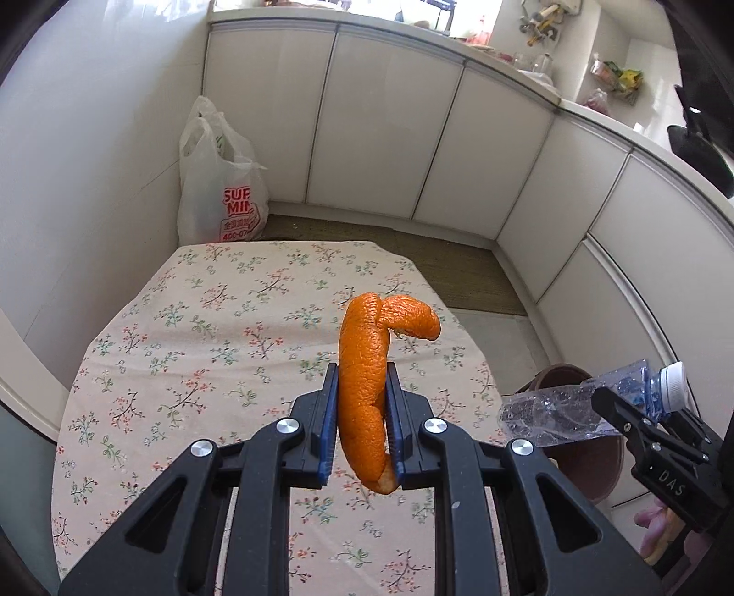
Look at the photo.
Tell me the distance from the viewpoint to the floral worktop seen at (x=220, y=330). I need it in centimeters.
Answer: I'd estimate 35 centimetres.
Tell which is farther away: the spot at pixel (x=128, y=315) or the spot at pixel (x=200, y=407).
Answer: The spot at pixel (x=128, y=315) lies farther out.
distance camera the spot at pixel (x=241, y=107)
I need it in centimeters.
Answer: About 66 centimetres.
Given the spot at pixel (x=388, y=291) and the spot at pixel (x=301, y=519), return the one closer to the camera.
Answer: The spot at pixel (x=301, y=519), it seems.
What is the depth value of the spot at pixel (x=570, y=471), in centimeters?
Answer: About 38 centimetres from the camera.
